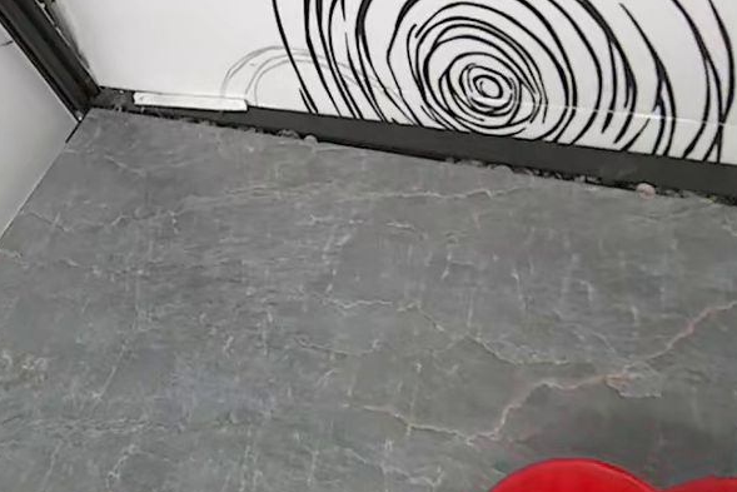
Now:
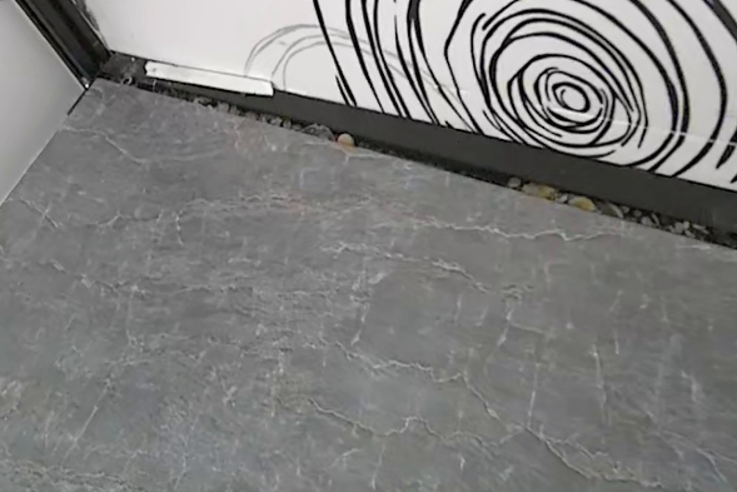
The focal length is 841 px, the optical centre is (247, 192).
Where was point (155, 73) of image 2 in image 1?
[142, 101]
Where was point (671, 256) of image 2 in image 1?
[569, 198]
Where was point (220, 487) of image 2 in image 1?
[226, 414]
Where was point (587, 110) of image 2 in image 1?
[501, 96]
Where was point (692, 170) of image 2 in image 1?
[584, 137]
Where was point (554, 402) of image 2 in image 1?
[487, 314]
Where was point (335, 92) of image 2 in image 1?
[300, 102]
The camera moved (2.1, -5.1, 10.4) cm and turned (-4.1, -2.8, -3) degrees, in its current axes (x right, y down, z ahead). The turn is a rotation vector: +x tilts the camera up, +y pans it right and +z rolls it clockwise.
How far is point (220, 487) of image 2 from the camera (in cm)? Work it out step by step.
In image 1: (226, 414)
Lens distortion: small, but non-square pixels can throw off triangulation
Depth ≈ 43.9 cm
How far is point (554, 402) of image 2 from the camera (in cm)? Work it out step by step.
In image 1: (487, 314)
Lens distortion: small, but non-square pixels can throw off triangulation
Depth ≈ 39.0 cm
